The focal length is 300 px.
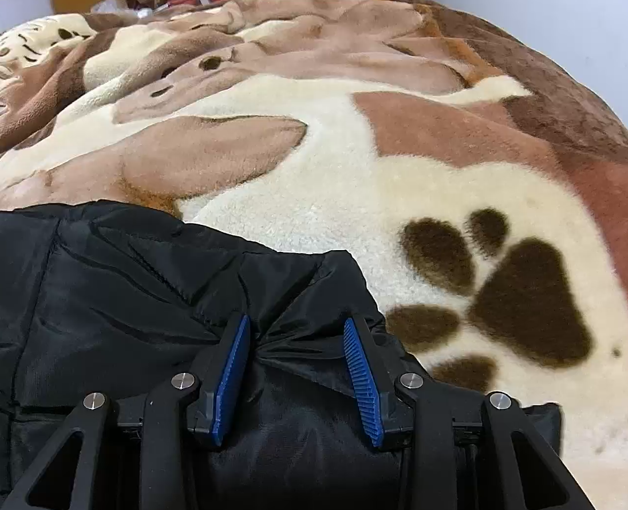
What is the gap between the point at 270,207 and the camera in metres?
0.169

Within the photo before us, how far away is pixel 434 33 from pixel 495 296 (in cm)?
46.7

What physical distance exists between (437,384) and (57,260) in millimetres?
192

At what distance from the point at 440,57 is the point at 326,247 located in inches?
13.04

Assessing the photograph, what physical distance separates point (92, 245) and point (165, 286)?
5.4 cm

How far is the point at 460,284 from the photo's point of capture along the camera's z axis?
5.38 inches

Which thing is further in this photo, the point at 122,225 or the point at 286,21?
the point at 286,21

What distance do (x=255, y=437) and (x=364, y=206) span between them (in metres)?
0.127

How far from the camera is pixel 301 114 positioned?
226 mm

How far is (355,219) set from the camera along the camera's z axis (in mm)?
162

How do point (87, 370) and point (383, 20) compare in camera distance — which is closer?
point (87, 370)

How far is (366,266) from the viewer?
147mm

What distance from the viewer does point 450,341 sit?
0.403 feet

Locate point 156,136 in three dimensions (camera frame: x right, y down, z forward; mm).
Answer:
(-133, -100, 219)

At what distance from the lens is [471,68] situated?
27.2 centimetres

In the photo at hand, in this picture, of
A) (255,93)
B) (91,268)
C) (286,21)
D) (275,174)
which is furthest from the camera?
(286,21)

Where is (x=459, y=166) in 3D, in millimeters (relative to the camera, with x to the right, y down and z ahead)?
(97, -58, 180)

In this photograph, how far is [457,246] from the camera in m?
0.148

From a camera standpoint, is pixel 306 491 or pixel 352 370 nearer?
pixel 306 491

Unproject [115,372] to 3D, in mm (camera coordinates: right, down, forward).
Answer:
(-83, 51, 101)

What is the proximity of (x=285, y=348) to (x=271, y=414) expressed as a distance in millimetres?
29

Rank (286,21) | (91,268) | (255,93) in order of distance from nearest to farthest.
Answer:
(91,268) < (255,93) < (286,21)

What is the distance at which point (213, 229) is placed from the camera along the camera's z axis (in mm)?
149
